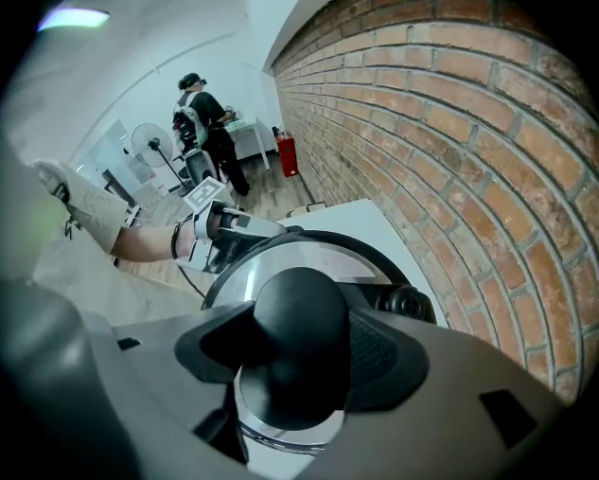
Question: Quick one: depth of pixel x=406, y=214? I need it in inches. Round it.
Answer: The depth is 14 in.

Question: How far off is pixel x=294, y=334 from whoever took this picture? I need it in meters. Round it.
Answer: Its depth is about 0.08 m.

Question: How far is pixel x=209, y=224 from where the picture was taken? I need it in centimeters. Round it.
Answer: Looks like 19 cm.

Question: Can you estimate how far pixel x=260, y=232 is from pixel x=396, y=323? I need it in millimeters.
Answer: It's about 177 mm.

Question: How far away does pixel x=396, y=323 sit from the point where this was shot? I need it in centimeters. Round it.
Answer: Estimated at 7 cm.

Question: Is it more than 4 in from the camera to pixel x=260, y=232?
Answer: yes

